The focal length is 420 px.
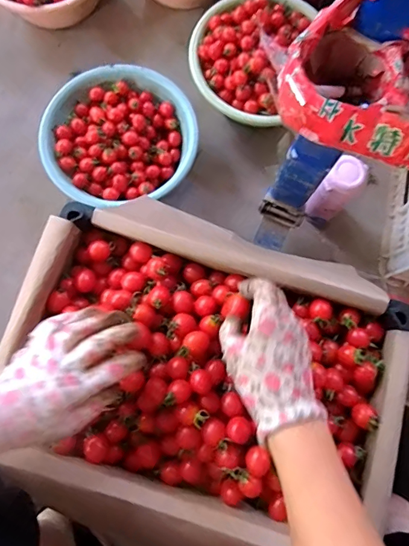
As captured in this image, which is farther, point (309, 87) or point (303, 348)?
point (303, 348)

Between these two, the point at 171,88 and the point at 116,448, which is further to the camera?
the point at 171,88

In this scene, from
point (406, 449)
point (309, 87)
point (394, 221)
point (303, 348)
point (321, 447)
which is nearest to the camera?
point (309, 87)

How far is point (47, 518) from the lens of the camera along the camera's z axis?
0.62 meters

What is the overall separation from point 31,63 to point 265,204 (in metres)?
0.55

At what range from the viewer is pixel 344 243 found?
0.80 m

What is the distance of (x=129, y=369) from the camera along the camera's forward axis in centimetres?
41.0

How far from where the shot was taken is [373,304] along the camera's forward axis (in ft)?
1.51

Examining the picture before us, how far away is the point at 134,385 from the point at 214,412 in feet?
0.30

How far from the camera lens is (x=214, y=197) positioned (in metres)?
0.80

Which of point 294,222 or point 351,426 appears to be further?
point 294,222

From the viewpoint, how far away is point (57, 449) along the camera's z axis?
46.4 centimetres

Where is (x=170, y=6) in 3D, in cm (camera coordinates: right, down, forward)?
(-6.5, -50.6, 77.5)

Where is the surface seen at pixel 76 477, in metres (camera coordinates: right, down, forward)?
(-0.130, 0.207, 0.447)

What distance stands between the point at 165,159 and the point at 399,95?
0.50 meters

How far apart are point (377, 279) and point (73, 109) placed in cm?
61.9

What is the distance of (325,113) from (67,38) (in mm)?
737

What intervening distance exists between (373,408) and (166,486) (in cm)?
23.9

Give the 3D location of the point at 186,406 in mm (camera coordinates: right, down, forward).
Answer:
(-19, 137, 446)

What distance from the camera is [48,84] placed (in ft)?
2.67

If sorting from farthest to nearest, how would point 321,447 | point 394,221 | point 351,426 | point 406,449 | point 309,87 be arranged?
point 394,221, point 406,449, point 351,426, point 321,447, point 309,87

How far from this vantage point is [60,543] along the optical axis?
2.016 ft

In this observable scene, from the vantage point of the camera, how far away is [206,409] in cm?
45.2
